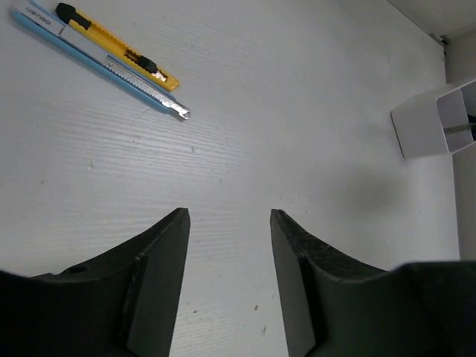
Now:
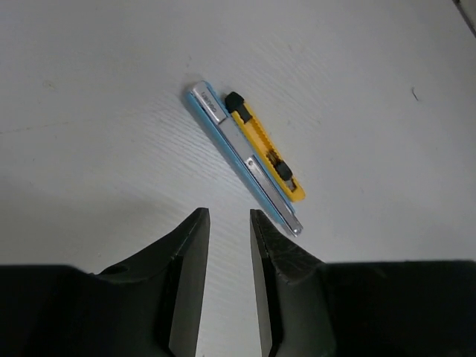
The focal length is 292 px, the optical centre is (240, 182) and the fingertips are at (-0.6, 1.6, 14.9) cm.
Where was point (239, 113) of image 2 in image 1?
[76, 21]
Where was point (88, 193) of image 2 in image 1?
out of view
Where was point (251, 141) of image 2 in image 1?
[100, 44]
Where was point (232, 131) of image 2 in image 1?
[76, 38]
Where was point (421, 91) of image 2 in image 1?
out of view
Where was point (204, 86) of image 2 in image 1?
[27, 2]
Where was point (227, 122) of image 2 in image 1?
[68, 31]
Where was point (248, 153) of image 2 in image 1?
[102, 55]
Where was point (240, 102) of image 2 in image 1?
[72, 10]
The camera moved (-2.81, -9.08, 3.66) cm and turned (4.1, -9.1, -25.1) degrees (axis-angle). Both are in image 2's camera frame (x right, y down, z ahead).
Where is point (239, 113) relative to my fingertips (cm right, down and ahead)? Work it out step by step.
Match in image 1: (76, 21)
Lens distortion: small
With the camera's turn undone = (76, 21) rotated by (-4.1, 9.1, 25.1) degrees = (206, 15)
Parallax in y = 15 - 113 = -98 px
Pixels from centre = 15 - 182 = -167 px
Depth = (focal length * move down - pixels from centre * move ahead) / parallax = (292 * (-9.08) - (-167) * 3.66) / (-98) = (-2651.36 - (-611.22)) / (-98) = -2040.14 / (-98) = 20.8 cm
Right of the camera = (x - centre x) * depth / focal length = (239 - 240) * 20.8 / 292 = -0.1 cm
Down from the camera = (y - centre y) * depth / focal length = (113 - 182) * 20.8 / 292 = -4.9 cm
Offset = (right, down, depth) - fingertips = (-0.1, -4.9, 20.8) - (-0.6, 1.6, 14.9) = (0.5, -6.5, 5.9) cm
Between the fingers? no
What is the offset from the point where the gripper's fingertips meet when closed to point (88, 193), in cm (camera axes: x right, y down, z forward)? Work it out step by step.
Match in image 1: out of view, so can't triangulate
Estimated depth: about 17.1 cm
Right of the camera = (x - centre x) * depth / focal length = (88 - 240) * 17.1 / 292 = -8.9 cm
Down from the camera = (y - centre y) * depth / focal length = (193 - 182) * 17.1 / 292 = 0.6 cm
Offset = (right, down, depth) - fingertips = (-8.9, 0.6, 17.1) - (-0.6, 1.6, 14.9) = (-8.3, -1.0, 2.2) cm
Between the fingers? no
